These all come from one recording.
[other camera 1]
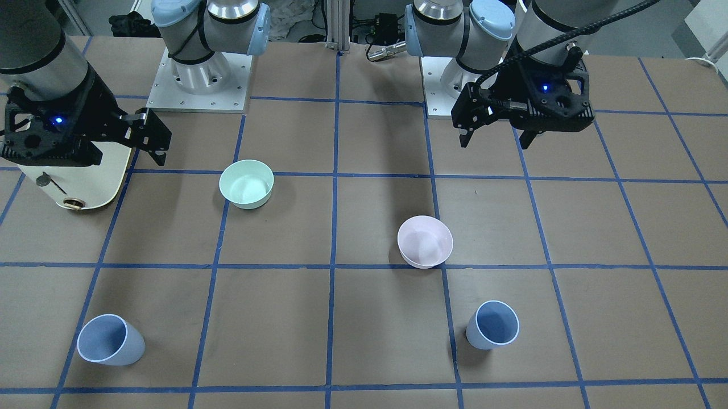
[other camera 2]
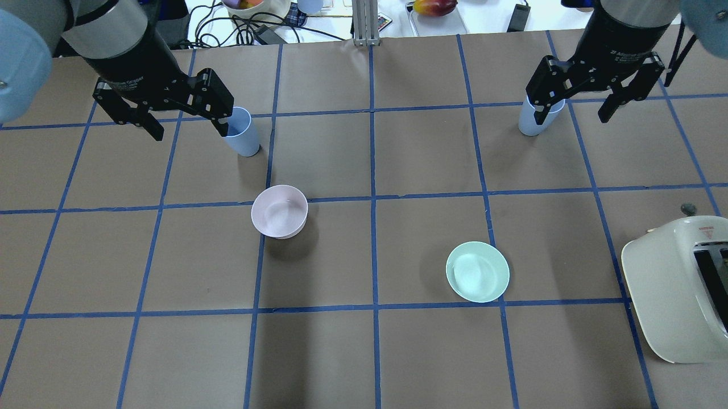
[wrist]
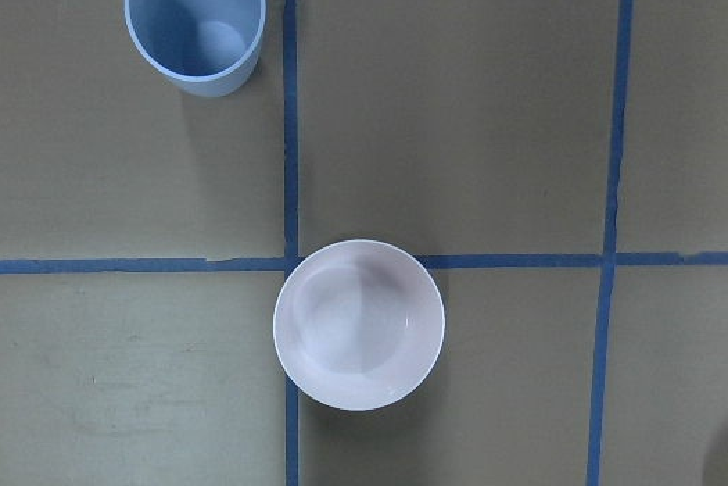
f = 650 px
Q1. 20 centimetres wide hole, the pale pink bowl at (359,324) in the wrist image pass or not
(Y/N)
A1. Y

